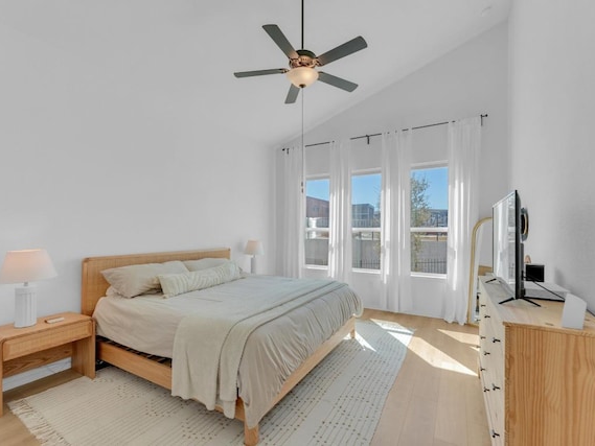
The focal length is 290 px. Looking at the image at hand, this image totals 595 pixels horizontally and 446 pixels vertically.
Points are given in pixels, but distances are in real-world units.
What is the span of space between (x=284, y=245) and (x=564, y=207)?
4202 millimetres

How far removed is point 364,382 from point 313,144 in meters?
3.94

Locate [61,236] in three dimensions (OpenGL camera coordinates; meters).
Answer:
(-2.16, -0.12, -2.70)

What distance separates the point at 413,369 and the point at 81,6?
4.18m

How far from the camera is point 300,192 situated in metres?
5.34

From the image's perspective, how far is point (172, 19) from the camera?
2.64 metres

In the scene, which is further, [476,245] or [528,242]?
[476,245]

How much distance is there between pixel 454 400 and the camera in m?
2.25

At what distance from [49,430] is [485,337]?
9.81 ft

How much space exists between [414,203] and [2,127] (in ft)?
15.4

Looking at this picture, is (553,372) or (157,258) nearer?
(553,372)

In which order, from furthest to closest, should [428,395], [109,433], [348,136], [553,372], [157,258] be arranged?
[348,136] → [157,258] → [428,395] → [109,433] → [553,372]

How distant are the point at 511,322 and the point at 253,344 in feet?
4.50

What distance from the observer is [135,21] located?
8.39ft

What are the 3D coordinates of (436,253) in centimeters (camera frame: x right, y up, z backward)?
(206, -45, -436)

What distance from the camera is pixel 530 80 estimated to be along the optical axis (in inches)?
104

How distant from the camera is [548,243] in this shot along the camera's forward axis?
2.13 metres

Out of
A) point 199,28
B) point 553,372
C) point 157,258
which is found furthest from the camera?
point 157,258

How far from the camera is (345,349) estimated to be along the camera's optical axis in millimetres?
3175

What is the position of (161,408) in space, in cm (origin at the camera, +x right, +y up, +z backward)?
(-100, -136, -216)

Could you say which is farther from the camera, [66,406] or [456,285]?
[456,285]

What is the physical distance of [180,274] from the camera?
10.1ft

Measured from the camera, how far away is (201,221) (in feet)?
13.7
